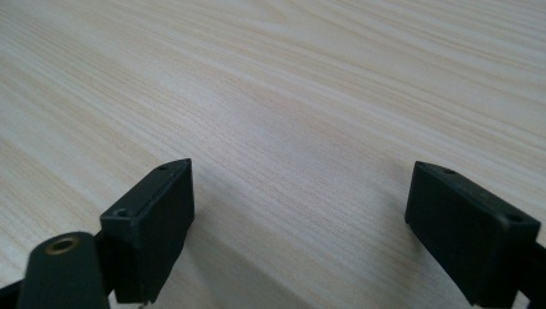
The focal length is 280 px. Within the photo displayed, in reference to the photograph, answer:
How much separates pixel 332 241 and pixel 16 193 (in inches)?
4.92

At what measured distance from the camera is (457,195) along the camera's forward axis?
0.226ft

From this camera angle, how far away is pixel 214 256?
0.328 ft

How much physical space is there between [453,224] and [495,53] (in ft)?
0.416

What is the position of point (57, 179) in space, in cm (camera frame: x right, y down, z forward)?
(-8.8, 1.0, 11.3)

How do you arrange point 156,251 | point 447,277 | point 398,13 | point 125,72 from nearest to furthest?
point 156,251
point 447,277
point 125,72
point 398,13

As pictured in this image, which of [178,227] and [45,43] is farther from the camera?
[45,43]

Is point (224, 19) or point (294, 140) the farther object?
point (224, 19)

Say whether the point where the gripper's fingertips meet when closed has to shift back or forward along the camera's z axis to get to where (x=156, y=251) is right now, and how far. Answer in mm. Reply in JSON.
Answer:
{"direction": "back", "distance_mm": 48}

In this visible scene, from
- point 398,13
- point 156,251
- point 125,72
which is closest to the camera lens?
point 156,251

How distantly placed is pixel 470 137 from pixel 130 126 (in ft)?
0.496

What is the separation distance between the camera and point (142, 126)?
125mm

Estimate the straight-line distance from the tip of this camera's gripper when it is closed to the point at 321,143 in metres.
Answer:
0.019

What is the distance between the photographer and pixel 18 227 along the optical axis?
0.339 feet

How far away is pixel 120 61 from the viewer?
144 millimetres

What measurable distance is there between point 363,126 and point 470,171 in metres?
0.047

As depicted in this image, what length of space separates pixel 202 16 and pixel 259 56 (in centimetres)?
4.6

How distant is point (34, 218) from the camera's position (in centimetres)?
10.5

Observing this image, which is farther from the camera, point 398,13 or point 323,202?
point 398,13

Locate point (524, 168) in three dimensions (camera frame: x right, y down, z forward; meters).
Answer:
(0.105, 0.006, 0.115)

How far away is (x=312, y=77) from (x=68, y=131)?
11.5cm

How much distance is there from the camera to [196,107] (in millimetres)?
130

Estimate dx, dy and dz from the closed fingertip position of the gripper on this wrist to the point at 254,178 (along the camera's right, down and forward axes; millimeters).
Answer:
(-16, 3, 2)

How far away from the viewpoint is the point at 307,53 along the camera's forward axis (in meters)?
0.147

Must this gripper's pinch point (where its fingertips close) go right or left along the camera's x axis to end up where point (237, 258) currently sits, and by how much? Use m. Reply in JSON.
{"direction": "left", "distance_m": 0.021}

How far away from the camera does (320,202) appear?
0.358ft

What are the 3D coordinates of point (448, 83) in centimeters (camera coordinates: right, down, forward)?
(8.7, -3.5, 13.7)
